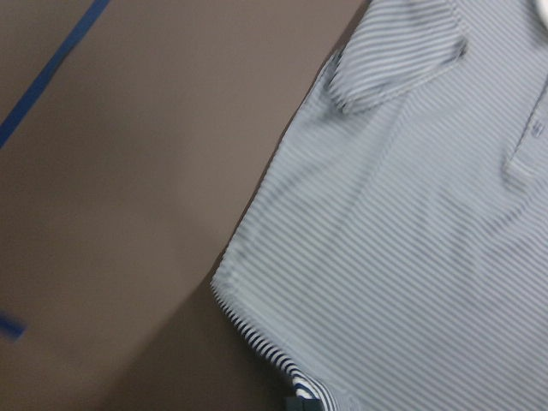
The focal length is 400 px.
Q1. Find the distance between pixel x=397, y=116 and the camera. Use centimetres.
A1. 36.1 cm.

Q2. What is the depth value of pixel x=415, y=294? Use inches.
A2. 14.1 in.

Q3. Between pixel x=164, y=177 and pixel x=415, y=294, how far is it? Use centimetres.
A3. 24.2 cm.

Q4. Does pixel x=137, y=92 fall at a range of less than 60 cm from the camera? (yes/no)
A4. Yes.

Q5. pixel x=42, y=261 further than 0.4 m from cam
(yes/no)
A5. No.

